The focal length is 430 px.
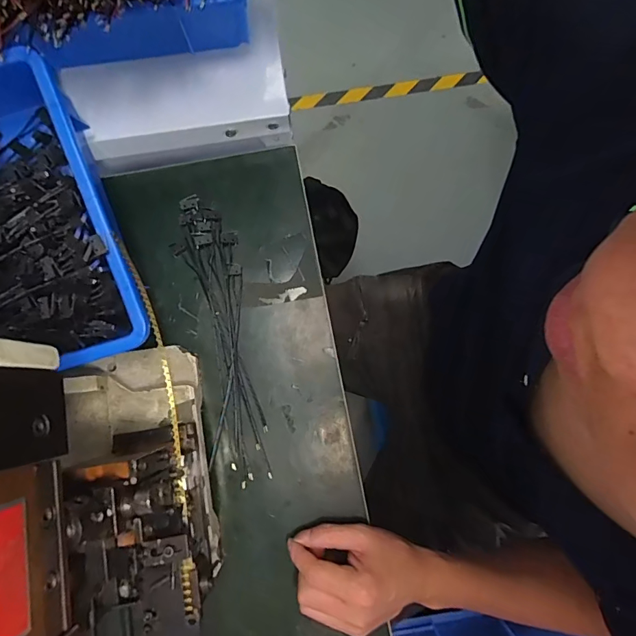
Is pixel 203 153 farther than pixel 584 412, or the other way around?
pixel 203 153

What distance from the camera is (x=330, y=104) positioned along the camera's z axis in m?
1.30

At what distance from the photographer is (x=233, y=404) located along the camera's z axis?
0.47m

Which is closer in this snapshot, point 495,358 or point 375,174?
point 495,358

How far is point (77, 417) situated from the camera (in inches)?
17.08

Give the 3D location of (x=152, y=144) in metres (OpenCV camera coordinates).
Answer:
(-0.186, -0.196, 0.482)

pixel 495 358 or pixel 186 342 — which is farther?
pixel 495 358

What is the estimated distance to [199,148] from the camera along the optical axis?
1.636ft

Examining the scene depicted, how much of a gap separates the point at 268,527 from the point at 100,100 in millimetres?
498

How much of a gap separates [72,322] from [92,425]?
4.28 inches

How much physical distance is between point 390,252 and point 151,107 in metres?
1.04

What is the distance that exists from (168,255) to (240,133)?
6.35 inches

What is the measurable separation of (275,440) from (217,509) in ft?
0.31

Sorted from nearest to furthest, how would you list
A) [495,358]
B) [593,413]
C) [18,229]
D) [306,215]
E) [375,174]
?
[593,413]
[18,229]
[306,215]
[495,358]
[375,174]

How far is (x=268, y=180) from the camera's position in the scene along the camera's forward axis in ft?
1.72

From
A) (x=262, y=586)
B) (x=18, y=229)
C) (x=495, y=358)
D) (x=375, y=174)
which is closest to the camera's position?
(x=18, y=229)

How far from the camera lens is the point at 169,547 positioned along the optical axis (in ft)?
1.12

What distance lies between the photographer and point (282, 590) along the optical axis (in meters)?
0.44

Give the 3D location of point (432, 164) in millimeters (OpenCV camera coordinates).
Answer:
(363, -488, 1361)

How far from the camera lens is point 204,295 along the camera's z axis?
48.9 centimetres

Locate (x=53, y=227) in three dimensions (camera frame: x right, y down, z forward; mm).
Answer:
(-246, -84, 398)

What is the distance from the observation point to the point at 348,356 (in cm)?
66.7

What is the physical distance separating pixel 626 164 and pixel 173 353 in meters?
0.42
